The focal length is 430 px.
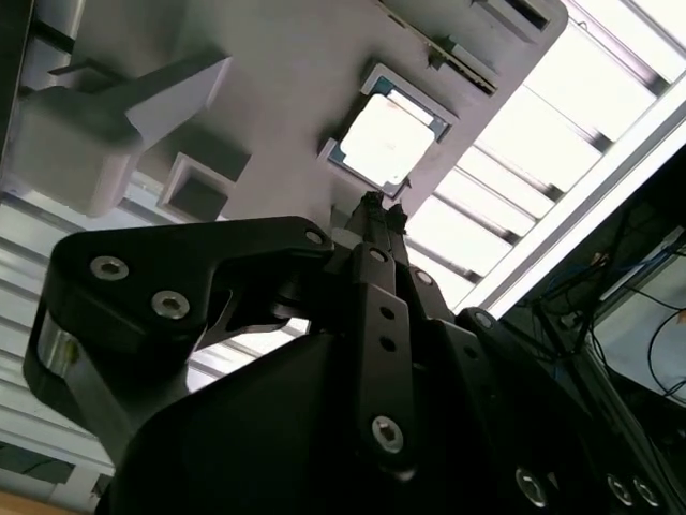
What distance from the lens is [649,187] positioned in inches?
44.14

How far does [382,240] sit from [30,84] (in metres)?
0.242

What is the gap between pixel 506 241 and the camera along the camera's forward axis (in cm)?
29.8

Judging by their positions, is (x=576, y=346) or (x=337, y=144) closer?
(x=337, y=144)

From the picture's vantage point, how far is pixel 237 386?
0.068 metres

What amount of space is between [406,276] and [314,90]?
0.154 m

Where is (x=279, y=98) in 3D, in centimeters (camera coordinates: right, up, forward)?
(-3.5, 9.0, 24.2)

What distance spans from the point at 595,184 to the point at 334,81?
0.588 feet

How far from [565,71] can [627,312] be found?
1.227 m

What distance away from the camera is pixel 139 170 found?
269 millimetres

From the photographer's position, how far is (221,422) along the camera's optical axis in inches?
2.42

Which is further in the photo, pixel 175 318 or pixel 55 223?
pixel 55 223

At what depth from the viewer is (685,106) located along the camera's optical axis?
0.246 metres

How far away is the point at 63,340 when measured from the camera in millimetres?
75

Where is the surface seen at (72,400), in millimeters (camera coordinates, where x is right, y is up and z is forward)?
(-52, -28, 81)

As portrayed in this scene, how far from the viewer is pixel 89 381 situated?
0.233ft

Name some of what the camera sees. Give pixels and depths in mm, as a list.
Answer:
- cpu (388,138): 239 mm

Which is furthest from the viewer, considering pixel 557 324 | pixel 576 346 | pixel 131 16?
pixel 557 324
